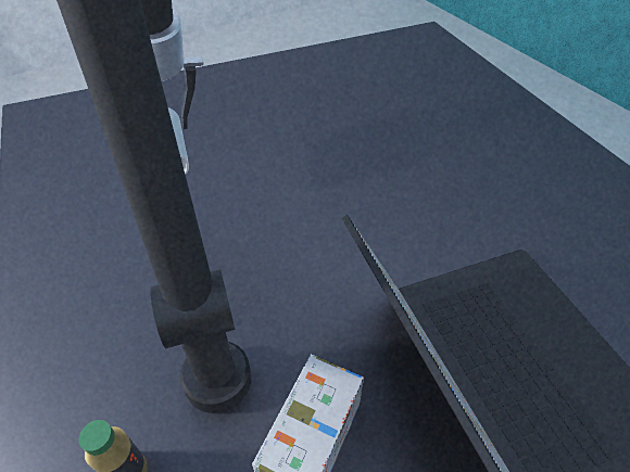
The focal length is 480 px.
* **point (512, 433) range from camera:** 563 mm
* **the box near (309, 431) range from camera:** 500 mm
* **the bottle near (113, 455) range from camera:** 475 mm
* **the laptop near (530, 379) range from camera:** 610 mm
